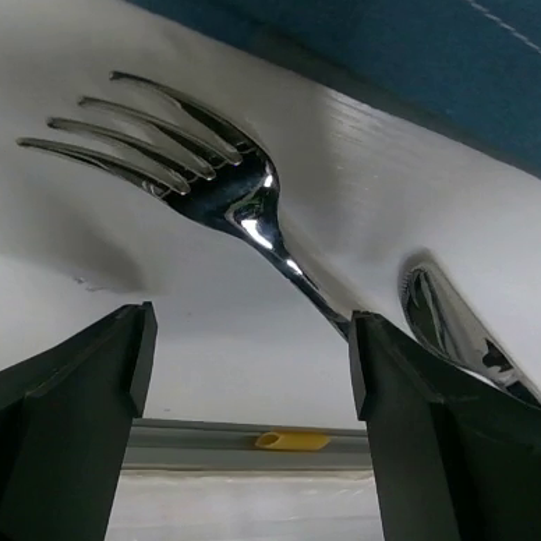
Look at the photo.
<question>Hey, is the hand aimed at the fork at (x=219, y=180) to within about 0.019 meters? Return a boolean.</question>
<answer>False</answer>
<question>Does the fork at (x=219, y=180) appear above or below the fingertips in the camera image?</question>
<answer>Above</answer>
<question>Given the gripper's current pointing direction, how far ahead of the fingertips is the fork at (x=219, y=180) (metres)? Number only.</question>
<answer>0.008</answer>
